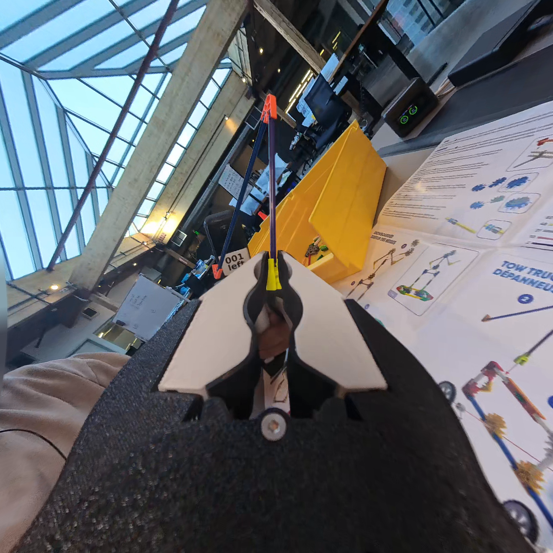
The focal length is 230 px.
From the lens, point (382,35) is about 2362 mm away.
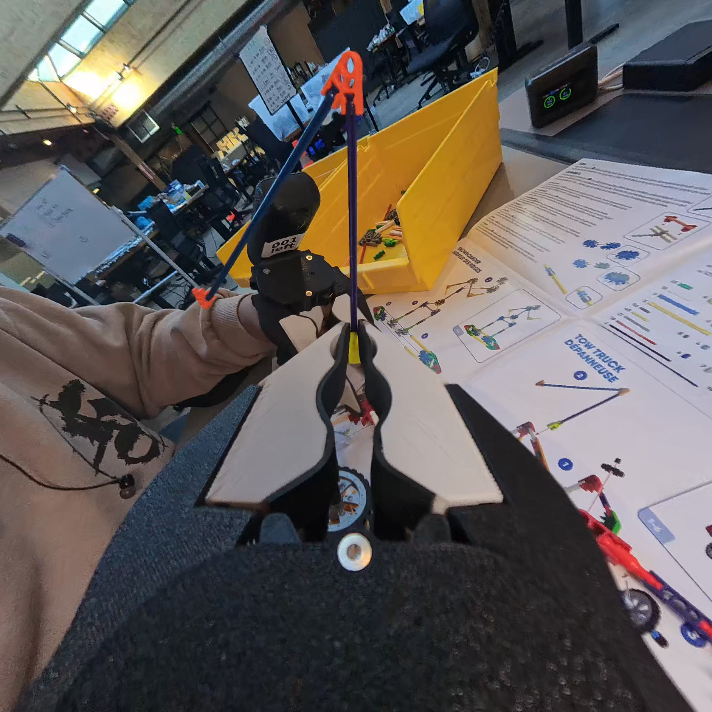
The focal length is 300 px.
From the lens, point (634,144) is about 301 mm away.
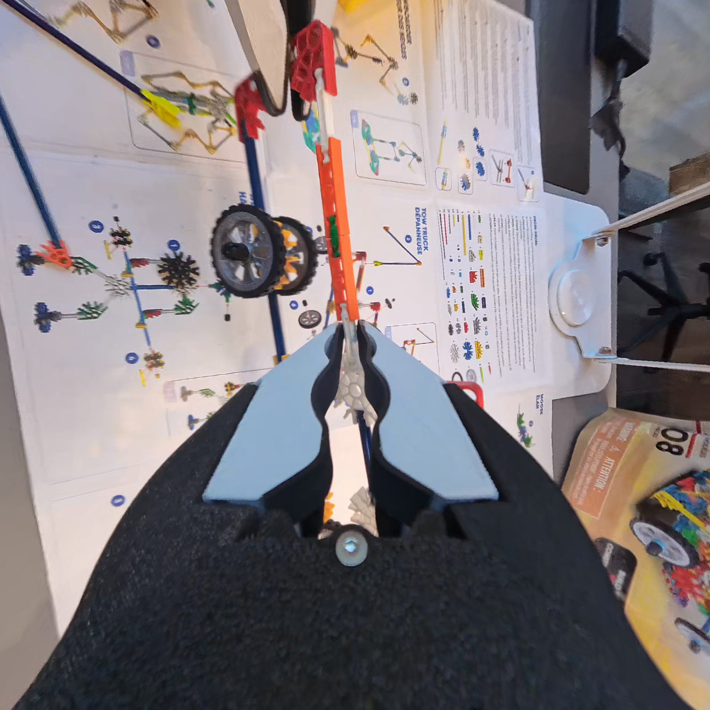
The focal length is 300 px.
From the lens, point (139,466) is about 183 mm away.
